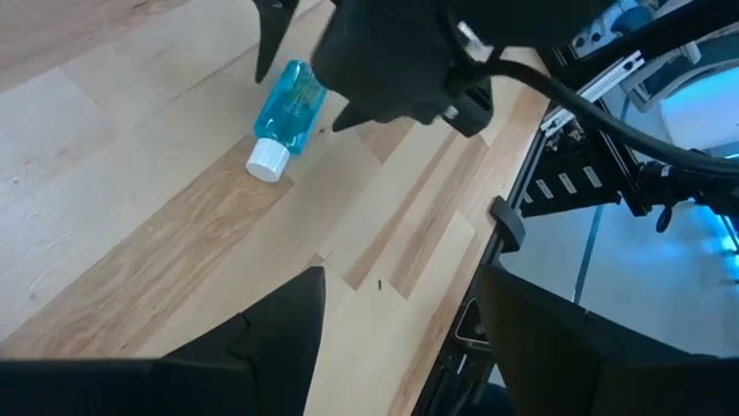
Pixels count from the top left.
Now find how far the spot at pixel (570,334) is from the spot at pixel (506,29). In m, please. Round it.
Answer:
0.09 meters.
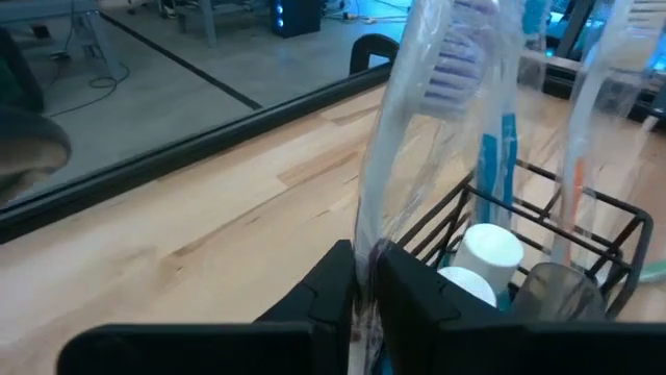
Now find how far the spot at pixel (238,215) is from the spot at pixel (119,126). In m, please. Round it.
Answer:
2.09 meters.
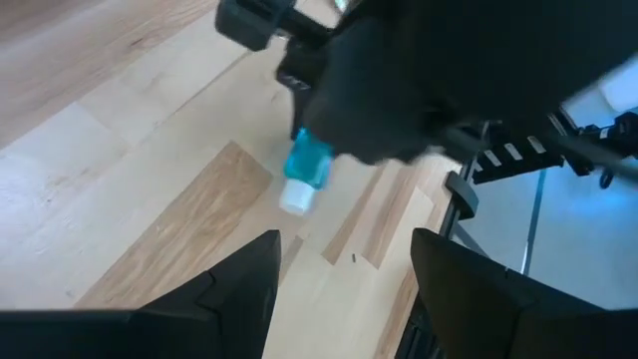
Now find how far the spot at pixel (57,89) is from the spot at pixel (206,194). In m, please. Round it.
Answer:
0.11 meters.
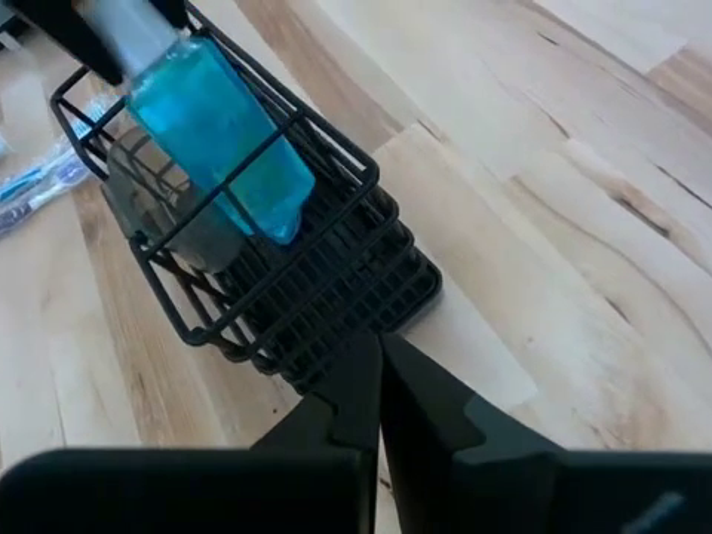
Now find how far the spot at pixel (611,347) is from the spot at pixel (521,327). In m, please. Round it.
Answer:
0.03 meters.
